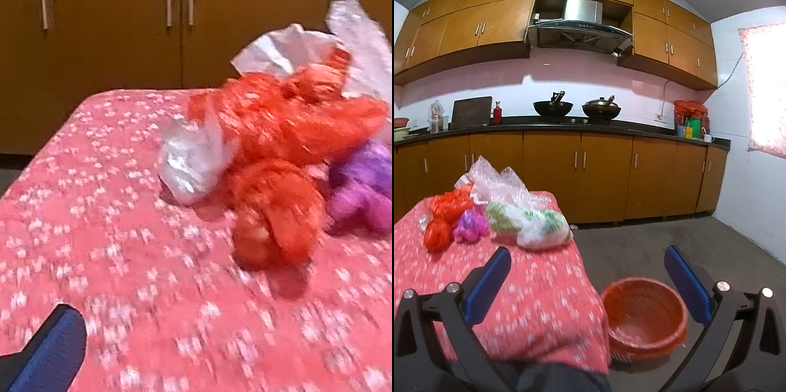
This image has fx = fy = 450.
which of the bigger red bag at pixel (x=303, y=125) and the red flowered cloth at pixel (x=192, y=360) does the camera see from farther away bigger red bag
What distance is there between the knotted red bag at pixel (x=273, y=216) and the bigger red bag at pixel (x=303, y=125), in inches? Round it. 3
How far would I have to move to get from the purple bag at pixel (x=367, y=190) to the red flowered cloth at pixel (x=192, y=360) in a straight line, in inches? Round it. 7
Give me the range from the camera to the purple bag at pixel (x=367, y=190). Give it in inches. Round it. 12
